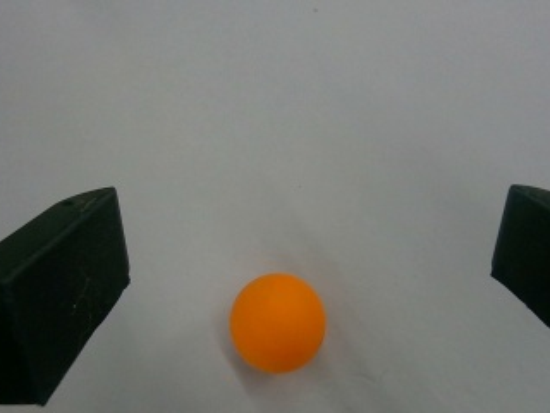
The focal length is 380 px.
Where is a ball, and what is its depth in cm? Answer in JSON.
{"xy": [277, 322], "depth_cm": 14.5}
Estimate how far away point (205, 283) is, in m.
0.18
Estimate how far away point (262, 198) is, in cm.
20.4
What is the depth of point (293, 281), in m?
0.15
